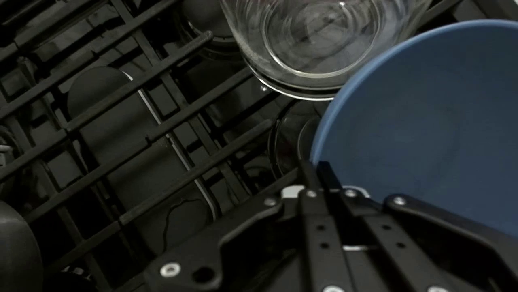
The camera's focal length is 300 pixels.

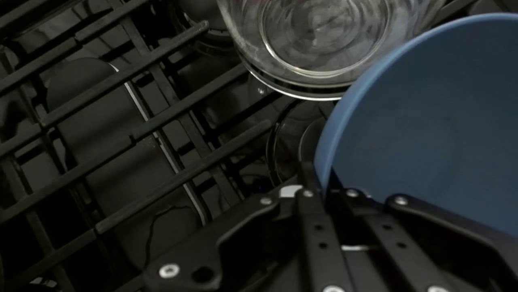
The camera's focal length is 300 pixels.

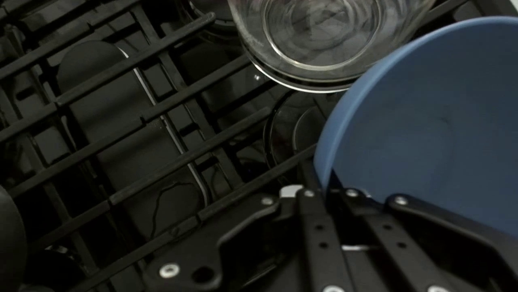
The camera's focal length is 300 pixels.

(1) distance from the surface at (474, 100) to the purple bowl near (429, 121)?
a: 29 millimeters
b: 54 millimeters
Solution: a
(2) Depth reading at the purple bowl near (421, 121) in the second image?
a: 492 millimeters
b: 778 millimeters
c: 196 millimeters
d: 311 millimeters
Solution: c
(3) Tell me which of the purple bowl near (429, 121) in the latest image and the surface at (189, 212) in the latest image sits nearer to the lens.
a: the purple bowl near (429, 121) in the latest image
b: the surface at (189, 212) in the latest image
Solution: a
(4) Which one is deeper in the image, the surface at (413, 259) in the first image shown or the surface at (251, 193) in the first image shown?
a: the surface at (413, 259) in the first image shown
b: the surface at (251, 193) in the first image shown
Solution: b
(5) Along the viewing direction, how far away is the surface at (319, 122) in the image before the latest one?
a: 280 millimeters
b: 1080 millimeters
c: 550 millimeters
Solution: a
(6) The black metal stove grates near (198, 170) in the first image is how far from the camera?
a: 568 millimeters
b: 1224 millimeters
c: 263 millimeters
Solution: c
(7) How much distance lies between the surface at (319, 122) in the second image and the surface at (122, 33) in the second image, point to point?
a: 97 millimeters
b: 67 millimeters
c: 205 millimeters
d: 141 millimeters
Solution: c
